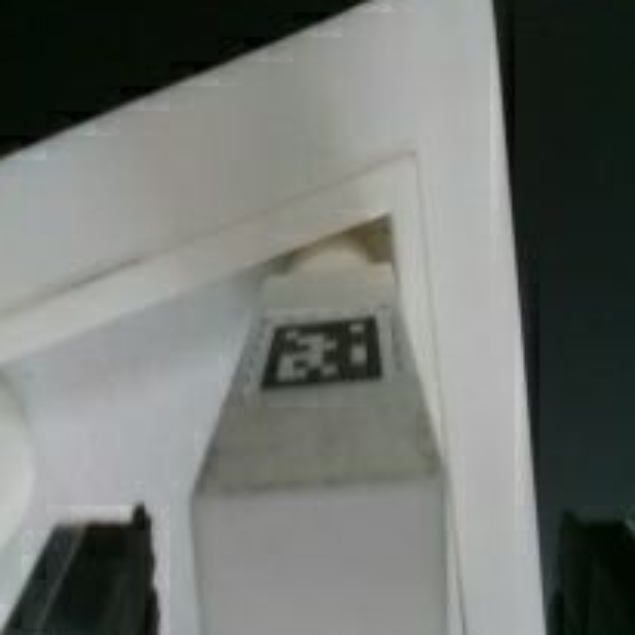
> Tell me how far into the scene the black-and-white tag located at [322, 352] sits, measured from the camera.
[A] 130 millimetres
[B] 305 millimetres
[C] 85 millimetres
[D] 199 millimetres
[C] 85 millimetres
> Give an estimate of the distance between the black-and-white tag located at [322, 352] and point [451, 377].
[A] 92 millimetres
[B] 50 millimetres
[B] 50 millimetres
> Which one's further back, point [380, 60] or point [127, 356]?
[A] point [380, 60]
[B] point [127, 356]
[B] point [127, 356]
> Depth reading at point [171, 140]?
[A] 117 millimetres
[B] 202 millimetres
[C] 68 millimetres
[D] 348 millimetres
[A] 117 millimetres
> Could you tell me how far apart point [257, 337] and point [621, 448] really are?
[A] 71 millimetres
[B] 124 millimetres
[C] 371 millimetres
[D] 214 millimetres
[B] 124 millimetres
> Okay, how far behind point [451, 377] does point [621, 448] sit?
[A] 9 millimetres
[B] 30 millimetres
[C] 17 millimetres
[B] 30 millimetres
> Can you tell how far point [121, 35] is from the camera?
[A] 140 millimetres
[B] 200 millimetres
[C] 286 millimetres
[D] 98 millimetres
[A] 140 millimetres
